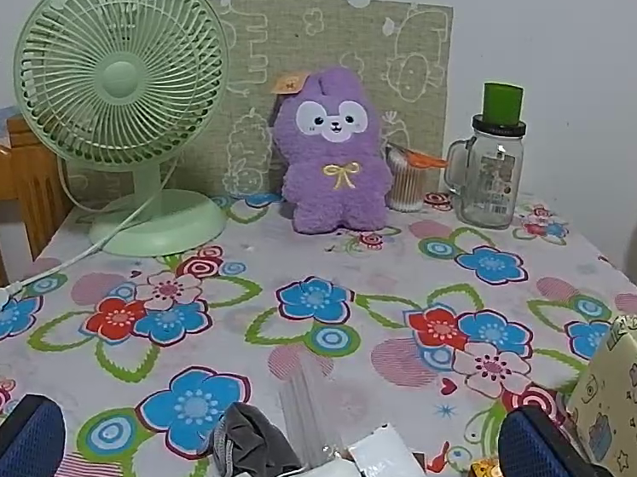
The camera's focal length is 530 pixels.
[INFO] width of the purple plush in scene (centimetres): 12.0
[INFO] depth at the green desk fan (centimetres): 45.3
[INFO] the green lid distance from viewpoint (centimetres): 59.3
